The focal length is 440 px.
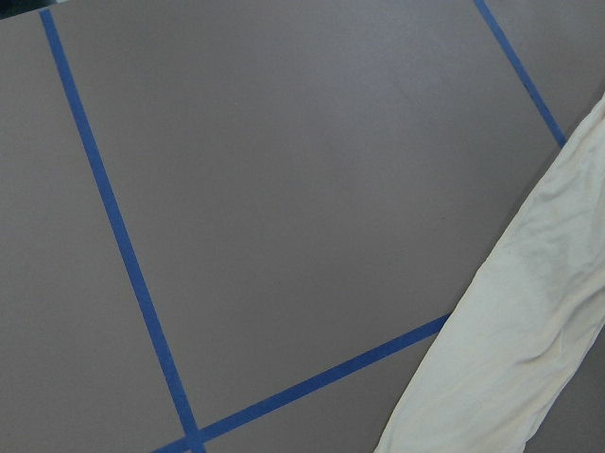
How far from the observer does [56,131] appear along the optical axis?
370 mm

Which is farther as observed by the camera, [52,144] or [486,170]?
[486,170]

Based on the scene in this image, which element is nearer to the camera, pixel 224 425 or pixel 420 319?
pixel 224 425

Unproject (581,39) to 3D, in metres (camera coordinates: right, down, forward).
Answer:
(0.284, -0.194, 0.446)

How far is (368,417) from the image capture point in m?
0.339

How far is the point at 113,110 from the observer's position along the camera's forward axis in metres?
0.379

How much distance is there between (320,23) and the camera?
1.377ft

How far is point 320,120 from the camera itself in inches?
15.56

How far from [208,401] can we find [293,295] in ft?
0.335

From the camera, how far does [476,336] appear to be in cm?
35.9

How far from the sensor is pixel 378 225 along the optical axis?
37.7 cm

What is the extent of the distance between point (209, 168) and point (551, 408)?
34.4 cm

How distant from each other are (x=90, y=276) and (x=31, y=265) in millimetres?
46

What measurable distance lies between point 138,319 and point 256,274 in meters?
0.097

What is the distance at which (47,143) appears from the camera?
36.6 cm

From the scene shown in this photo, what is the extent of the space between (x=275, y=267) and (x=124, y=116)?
185mm

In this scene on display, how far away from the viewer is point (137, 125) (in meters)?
0.378

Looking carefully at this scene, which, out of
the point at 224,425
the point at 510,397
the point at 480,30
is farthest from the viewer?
the point at 480,30

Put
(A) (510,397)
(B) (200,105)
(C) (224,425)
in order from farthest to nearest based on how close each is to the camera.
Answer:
1. (B) (200,105)
2. (A) (510,397)
3. (C) (224,425)

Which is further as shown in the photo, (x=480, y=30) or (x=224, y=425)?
(x=480, y=30)

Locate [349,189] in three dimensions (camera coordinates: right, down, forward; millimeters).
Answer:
(40, -35, 382)

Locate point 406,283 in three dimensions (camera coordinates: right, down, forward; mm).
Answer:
(87, 46, 367)

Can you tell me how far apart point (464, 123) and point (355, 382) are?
0.253 metres
